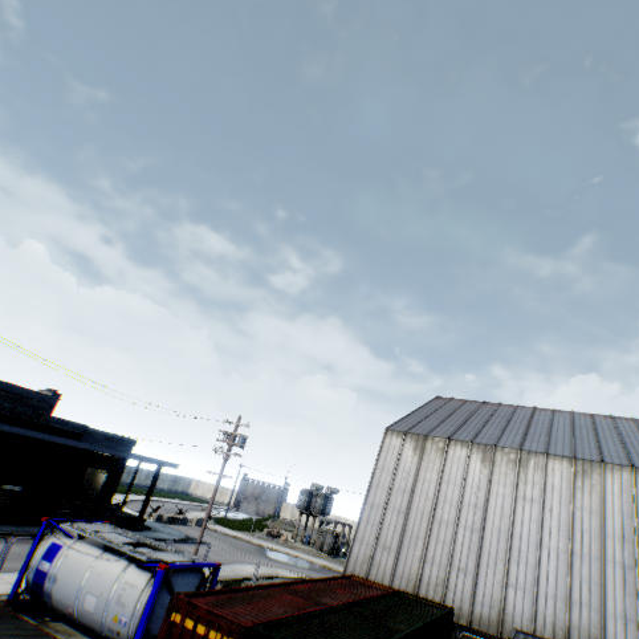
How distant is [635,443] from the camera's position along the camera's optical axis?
24954 millimetres

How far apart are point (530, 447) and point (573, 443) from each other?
9.81 feet

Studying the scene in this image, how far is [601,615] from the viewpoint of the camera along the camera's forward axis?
17.8 metres

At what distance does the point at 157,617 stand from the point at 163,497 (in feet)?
215

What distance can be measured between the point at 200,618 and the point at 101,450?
2567 cm

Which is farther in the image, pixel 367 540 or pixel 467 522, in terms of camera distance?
pixel 367 540

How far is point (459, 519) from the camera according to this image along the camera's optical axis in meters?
23.0

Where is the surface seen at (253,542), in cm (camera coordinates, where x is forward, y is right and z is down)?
(4636, -691, 2476)

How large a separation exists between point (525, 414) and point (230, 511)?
2507 inches

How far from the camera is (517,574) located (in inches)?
794

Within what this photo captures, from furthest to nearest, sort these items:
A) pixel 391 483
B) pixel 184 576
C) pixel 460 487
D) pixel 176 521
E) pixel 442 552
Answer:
pixel 176 521 > pixel 391 483 > pixel 460 487 > pixel 442 552 > pixel 184 576

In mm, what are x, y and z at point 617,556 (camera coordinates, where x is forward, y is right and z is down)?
(18927, 14638, 11685)

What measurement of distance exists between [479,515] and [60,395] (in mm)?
33158

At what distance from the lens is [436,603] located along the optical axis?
18.4 metres

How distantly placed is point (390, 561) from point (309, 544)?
34.3 metres

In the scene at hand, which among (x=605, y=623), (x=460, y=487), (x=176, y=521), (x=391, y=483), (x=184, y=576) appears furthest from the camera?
(x=176, y=521)

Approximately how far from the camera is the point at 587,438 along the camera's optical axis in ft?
85.8

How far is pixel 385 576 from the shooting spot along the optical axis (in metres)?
22.7

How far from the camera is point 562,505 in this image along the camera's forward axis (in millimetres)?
21279

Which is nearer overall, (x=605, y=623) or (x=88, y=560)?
(x=88, y=560)

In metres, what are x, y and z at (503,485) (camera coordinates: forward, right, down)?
(23.17, 10.71, 9.74)

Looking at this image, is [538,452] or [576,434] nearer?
[538,452]

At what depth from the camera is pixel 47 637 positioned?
20.9 ft
